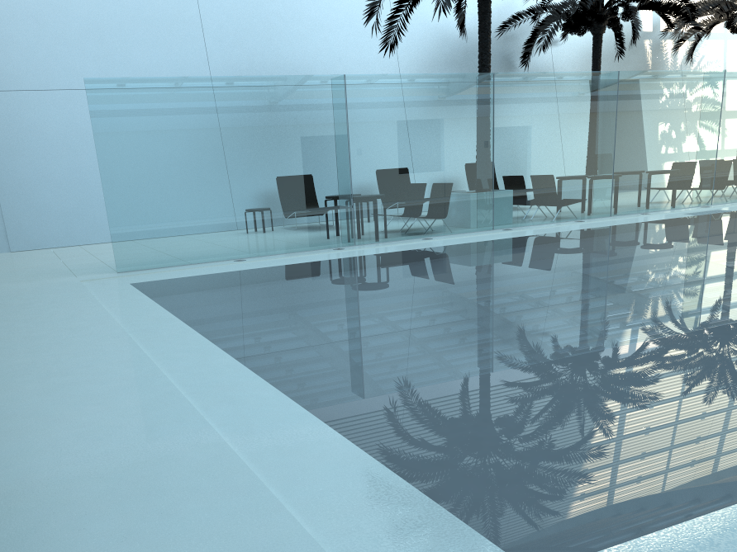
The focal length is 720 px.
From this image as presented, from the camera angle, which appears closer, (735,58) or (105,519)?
(105,519)

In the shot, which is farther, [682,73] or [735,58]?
[735,58]

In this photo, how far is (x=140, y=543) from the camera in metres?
2.57

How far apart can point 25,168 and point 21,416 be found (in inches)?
520

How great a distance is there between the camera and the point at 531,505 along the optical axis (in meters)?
2.81

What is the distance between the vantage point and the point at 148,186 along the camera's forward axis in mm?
11010

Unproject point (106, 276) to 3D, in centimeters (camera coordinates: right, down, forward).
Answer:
(-379, 2, 1056)

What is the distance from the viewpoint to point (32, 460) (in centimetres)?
349

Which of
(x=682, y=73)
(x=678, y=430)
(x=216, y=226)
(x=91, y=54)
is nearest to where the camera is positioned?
(x=678, y=430)

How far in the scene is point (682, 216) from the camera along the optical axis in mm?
14627

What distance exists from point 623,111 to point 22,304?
1150cm

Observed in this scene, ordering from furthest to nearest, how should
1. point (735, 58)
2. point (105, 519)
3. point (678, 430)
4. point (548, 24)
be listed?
1. point (735, 58)
2. point (548, 24)
3. point (678, 430)
4. point (105, 519)

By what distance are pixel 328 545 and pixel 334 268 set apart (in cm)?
785

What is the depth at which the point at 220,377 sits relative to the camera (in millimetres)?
4951

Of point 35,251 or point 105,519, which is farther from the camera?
point 35,251

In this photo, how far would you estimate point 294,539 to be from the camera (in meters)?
2.54

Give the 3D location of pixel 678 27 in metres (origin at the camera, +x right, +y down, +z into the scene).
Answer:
(8.78, -6.86, 22.47)

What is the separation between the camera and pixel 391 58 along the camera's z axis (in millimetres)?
20072

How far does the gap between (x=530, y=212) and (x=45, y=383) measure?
1081cm

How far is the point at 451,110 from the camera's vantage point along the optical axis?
13159mm

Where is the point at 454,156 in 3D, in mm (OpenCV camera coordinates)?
(1485, -2028, 13280)

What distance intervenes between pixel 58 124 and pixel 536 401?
14990 millimetres

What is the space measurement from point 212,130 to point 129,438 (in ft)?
27.1
